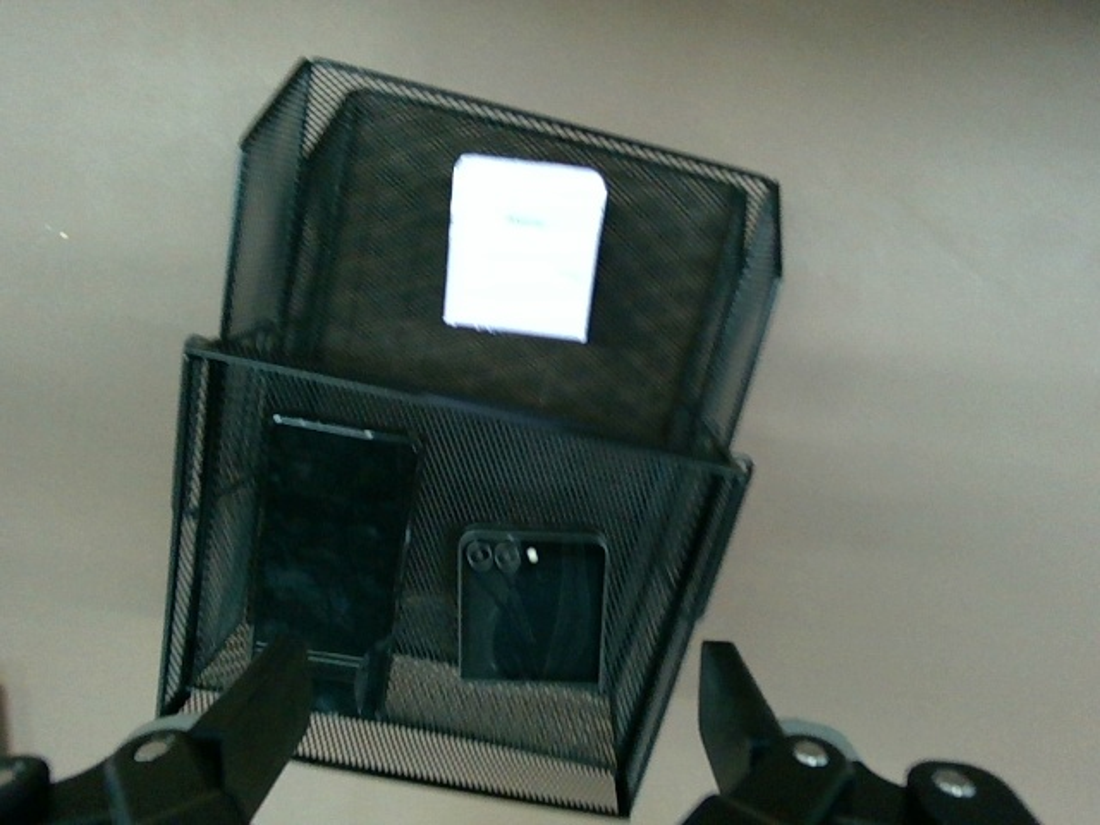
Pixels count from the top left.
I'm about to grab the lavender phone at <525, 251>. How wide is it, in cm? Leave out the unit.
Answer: 7.4
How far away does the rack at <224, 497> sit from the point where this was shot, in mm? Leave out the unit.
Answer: 344
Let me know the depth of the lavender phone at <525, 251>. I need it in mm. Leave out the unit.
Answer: 335
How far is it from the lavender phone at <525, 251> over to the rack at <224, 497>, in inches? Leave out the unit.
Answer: 7.9
